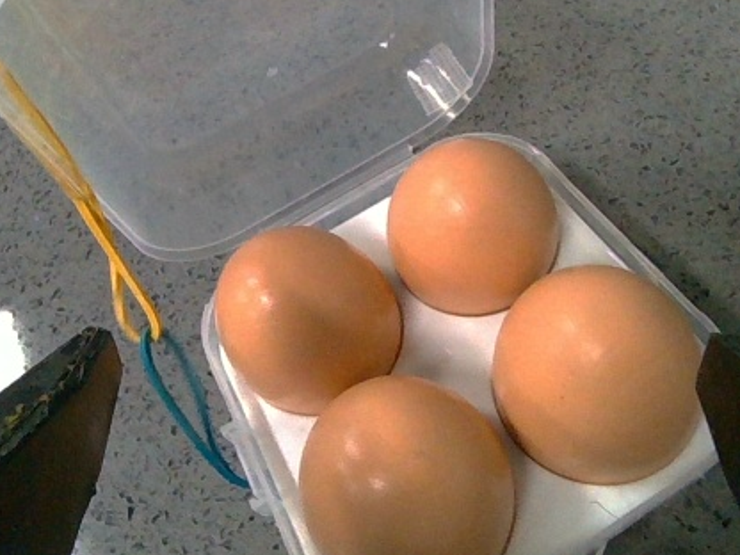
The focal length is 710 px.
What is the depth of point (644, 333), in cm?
12.7
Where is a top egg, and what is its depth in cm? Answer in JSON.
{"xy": [474, 219], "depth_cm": 15.5}
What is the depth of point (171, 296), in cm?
22.9
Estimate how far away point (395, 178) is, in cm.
18.8
